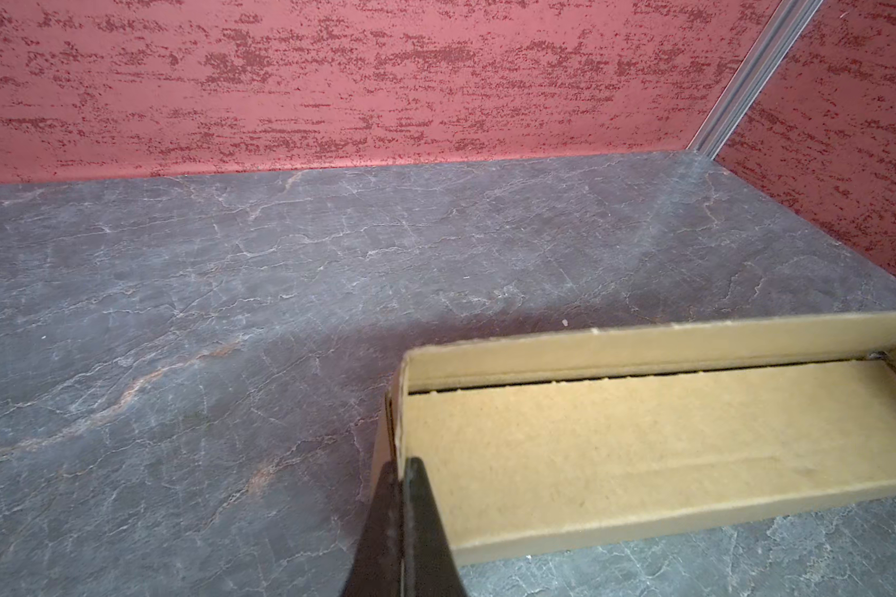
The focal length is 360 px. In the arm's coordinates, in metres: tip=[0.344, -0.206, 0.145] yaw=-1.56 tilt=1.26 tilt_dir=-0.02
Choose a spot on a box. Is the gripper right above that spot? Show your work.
Box: at (641, 444)
Spot straight below the gripper: (375, 577)
Offset right in the picture ≈ 0.079 m
Offset up in the picture ≈ 0.014 m
Picture right, in the arm's axes = (cos(yaw), sin(yaw)) = (cos(-1.56), sin(-1.56)) = (0.011, -1.000)
Picture up, in the arm's axes = (-sin(yaw), cos(yaw)) = (1.000, 0.011)
Move = offset right × picture right + offset up × picture up = 0.079 × (0.011, -1.000) + 0.014 × (1.000, 0.011) = (0.015, -0.079) m
New position = tip + move = (0.344, -0.206) + (0.015, -0.079) = (0.359, -0.285) m
Length of the move = √(0.015² + (-0.079)²) = 0.080 m
Lined up (within 0.02 m)? 0.080 ≥ 0.02, so no
